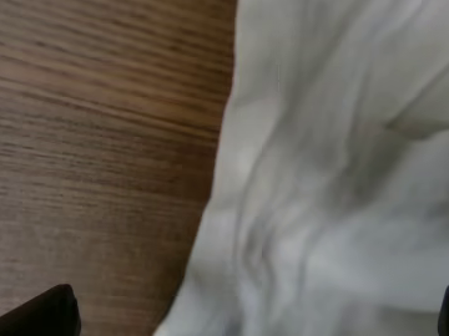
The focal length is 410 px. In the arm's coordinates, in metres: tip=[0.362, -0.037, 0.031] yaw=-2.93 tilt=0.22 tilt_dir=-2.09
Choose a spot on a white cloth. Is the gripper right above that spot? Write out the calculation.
White cloth: pixel (415, 178)
Going straight down, the gripper lands at: (240, 223)
Offset right in the image ~ 0.063 m
Offset up in the image ~ 0.014 m
Image right, in the arm's axes = (cos(yaw), sin(yaw)) = (cos(-2.93), sin(-2.93)) = (-0.978, -0.210)
Image up, in the arm's axes = (-sin(yaw), cos(yaw)) = (0.210, -0.978)
Move = offset right * image right + offset up * image up = 0.063 * (-0.978, -0.210) + 0.014 * (0.210, -0.978) = (-0.059, -0.027) m
Target = tip + move = (0.362, -0.037) + (-0.059, -0.027) = (0.303, -0.064) m
Length of the move = sqrt((-0.059)**2 + (-0.027)**2) = 0.065 m
Lined up (within 0.02 m)? 0.065 >= 0.02, so no
